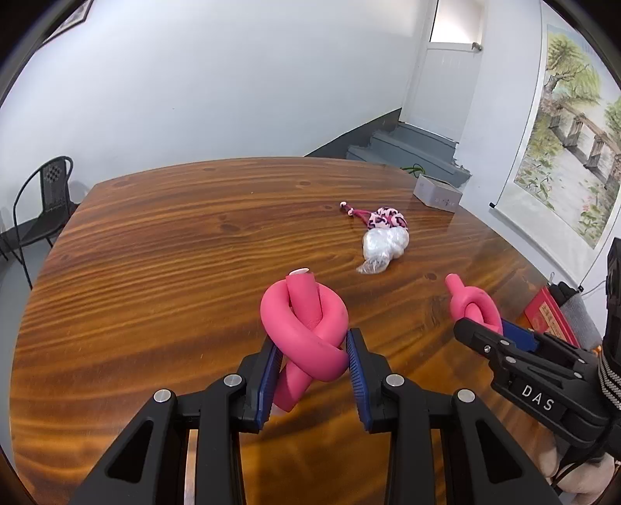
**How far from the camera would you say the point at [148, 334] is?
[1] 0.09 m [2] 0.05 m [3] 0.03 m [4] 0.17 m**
4

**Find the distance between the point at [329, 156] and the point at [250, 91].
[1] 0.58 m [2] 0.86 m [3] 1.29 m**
2

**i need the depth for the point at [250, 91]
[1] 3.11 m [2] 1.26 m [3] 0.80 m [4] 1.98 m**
2

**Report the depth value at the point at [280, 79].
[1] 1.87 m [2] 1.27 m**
2

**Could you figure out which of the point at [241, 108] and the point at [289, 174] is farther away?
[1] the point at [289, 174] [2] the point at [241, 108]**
2

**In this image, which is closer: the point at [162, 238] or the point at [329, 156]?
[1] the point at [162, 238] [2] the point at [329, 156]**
1

